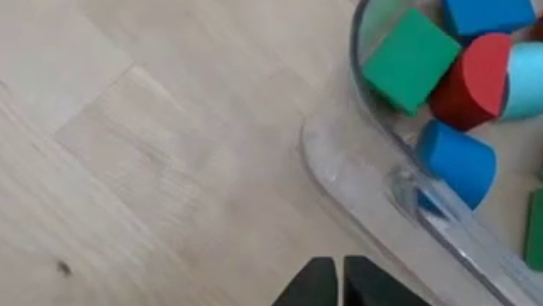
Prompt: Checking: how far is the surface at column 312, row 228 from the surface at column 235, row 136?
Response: About 2.1 inches

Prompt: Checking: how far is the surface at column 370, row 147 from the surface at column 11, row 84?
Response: About 6.2 inches

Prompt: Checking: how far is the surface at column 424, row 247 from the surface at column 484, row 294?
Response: About 1.4 inches

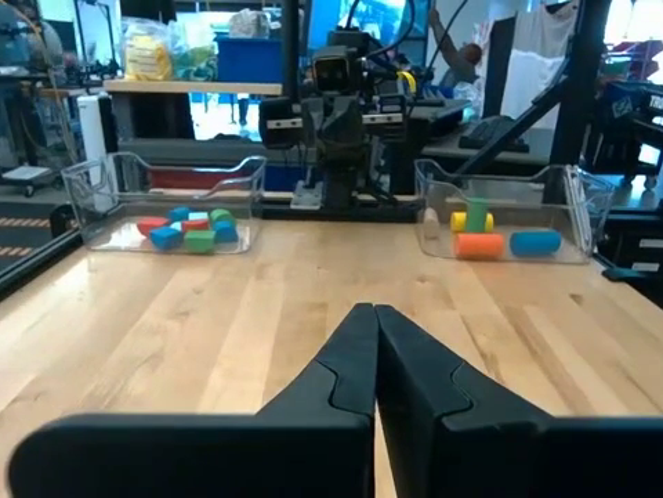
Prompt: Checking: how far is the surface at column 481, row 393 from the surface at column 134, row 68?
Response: About 94.9 inches

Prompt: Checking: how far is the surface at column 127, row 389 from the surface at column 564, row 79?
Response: About 28.8 inches

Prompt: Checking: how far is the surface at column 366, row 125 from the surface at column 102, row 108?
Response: About 90.7 inches

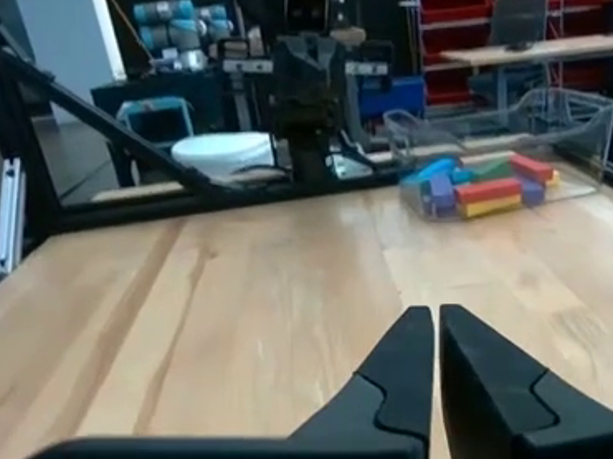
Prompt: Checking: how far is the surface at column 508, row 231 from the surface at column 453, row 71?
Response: About 137.9 inches

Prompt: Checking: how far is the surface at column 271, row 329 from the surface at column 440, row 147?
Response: About 12.5 inches

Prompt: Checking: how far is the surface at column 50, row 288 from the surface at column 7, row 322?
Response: About 2.6 inches

